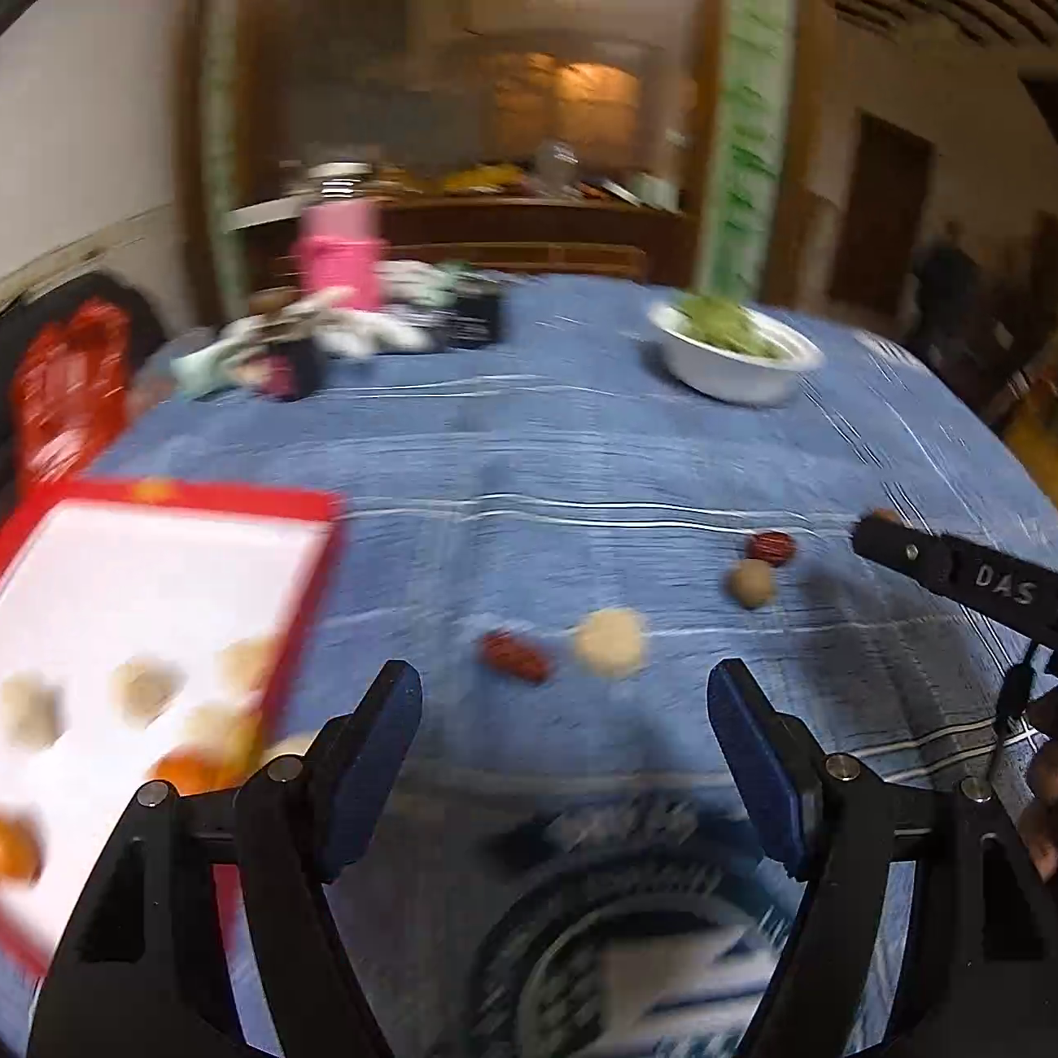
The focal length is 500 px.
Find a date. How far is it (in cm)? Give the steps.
Position in the image: (515, 656)
Edge pixels: (480, 642), (550, 672)
Span in the image = √((550 - 480)² + (672 - 642)²) = 76 px
True span ≈ 2.9 cm
Distance = focal length · true span / span in the image = 500 · 2.9 / 76 = 19.1 cm
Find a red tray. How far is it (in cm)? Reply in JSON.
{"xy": [181, 495], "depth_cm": 22.6}
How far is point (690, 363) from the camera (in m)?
0.375
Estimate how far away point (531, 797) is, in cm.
15.6
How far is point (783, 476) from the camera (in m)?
0.314
